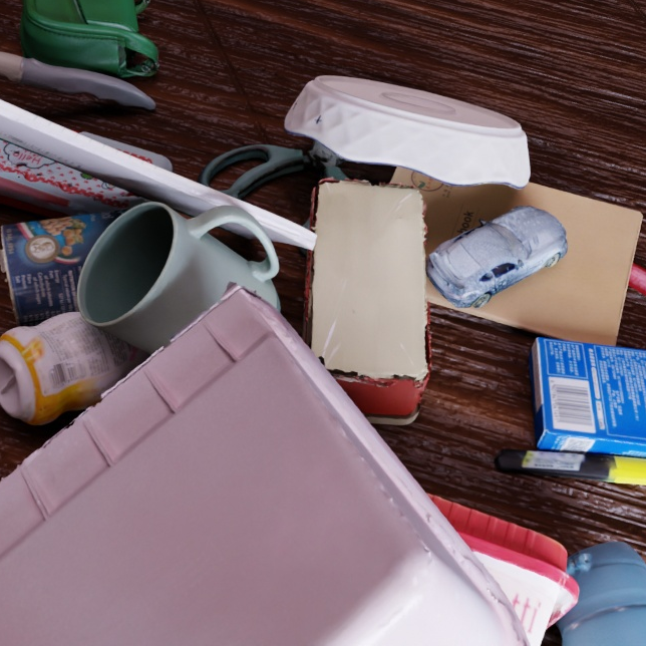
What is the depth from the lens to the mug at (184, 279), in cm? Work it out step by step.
Edges: (79, 274), (277, 274)
Real size across the view ≈ 12.4 cm
Size in the image = 277 - 79 = 198 px
Focal length ≈ 920 px
Depth = focal length * real size / size in the image = 920 * 12.4 / 198 = 57.6 cm
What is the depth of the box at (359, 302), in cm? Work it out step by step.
Edges: (372, 183), (372, 422)
Real size across the view ≈ 16.7 cm
Size in the image = 422 - 183 = 239 px
Depth = focal length * real size / size in the image = 920 * 16.7 / 239 = 64.3 cm
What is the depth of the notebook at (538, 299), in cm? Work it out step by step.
Edges: (389, 181), (638, 235)
Real size across the view ≈ 20.4 cm
Size in the image = sqrt((638 - 389)^2 + (235 - 181)^2) = 255 px
Depth = focal length * real size / size in the image = 920 * 20.4 / 255 = 73.6 cm
